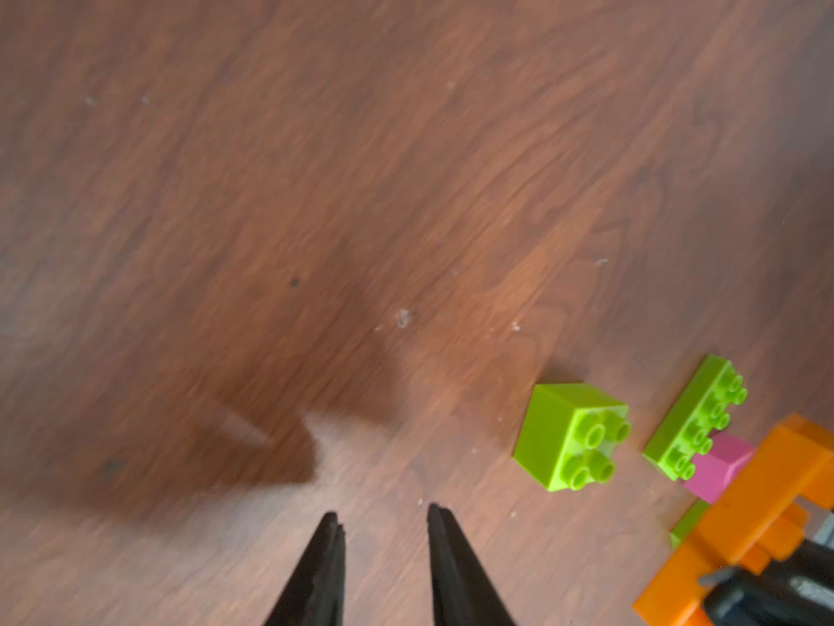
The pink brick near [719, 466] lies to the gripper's right.
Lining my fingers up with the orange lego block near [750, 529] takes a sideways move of eleven centimetres right.
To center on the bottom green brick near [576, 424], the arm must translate right.
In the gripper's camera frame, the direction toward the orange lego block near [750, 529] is down.
